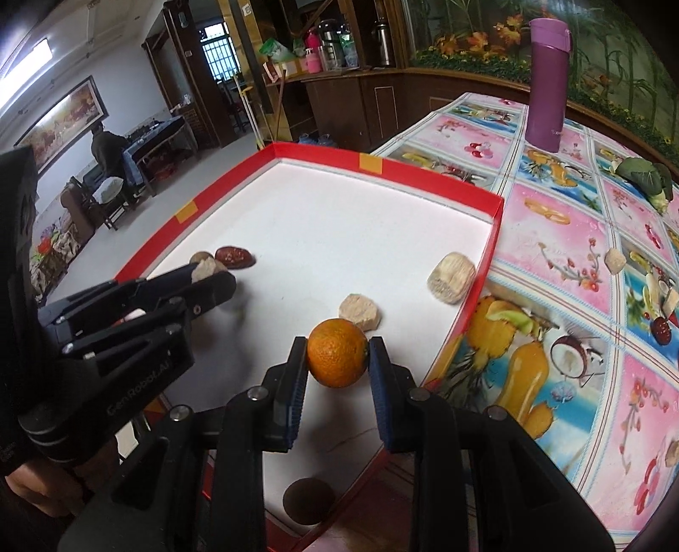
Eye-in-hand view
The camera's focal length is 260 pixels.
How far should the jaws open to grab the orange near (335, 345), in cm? 2.5 cm
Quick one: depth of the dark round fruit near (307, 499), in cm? 8.3 cm
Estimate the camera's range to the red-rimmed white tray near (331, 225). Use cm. 20.6 cm
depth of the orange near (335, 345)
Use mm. 104 mm
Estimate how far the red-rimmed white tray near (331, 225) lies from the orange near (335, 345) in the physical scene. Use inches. 4.9 in
